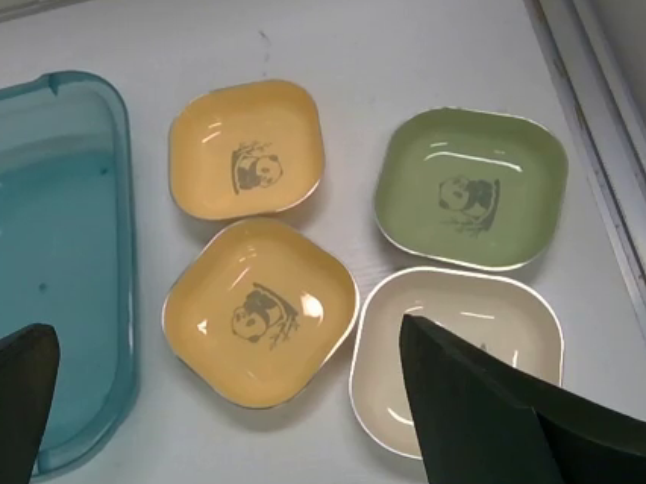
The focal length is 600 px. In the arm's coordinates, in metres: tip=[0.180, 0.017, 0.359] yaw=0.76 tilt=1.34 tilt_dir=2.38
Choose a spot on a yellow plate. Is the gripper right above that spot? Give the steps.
Yellow plate: at (261, 308)
Spot straight below the gripper: (346, 478)
Error right in the picture ≈ -0.062 m
Error up in the picture ≈ 0.138 m
Picture right, in the arm's axes = (cos(yaw), sin(yaw)) = (cos(0.76), sin(0.76)) = (0.725, 0.689)
Picture up, in the arm's axes = (-sin(yaw), cos(yaw)) = (-0.689, 0.725)
Move = error right × picture right + error up × picture up = -0.062 × (0.725, 0.689) + 0.138 × (-0.689, 0.725) = (-0.140, 0.057) m
Target = tip + move = (0.180, 0.017) + (-0.140, 0.057) = (0.040, 0.074) m
Length of the move = √((-0.140)² + 0.057²) = 0.151 m
Lined up (within 0.02 m)? 0.151 ≥ 0.02, so no
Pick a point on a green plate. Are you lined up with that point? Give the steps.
Green plate: at (473, 182)
Spot straight below the gripper: (346, 478)
Error right in the picture ≈ 0.129 m
Error up in the picture ≈ 0.236 m
Picture right, in the arm's axes = (cos(yaw), sin(yaw)) = (cos(0.76), sin(0.76)) = (0.725, 0.689)
Picture up, in the arm's axes = (-sin(yaw), cos(yaw)) = (-0.689, 0.725)
Move = error right × picture right + error up × picture up = 0.129 × (0.725, 0.689) + 0.236 × (-0.689, 0.725) = (-0.069, 0.260) m
Target = tip + move = (0.180, 0.017) + (-0.069, 0.260) = (0.111, 0.277) m
Length of the move = √((-0.069)² + 0.260²) = 0.269 m
Lined up (within 0.02 m)? 0.269 ≥ 0.02, so no
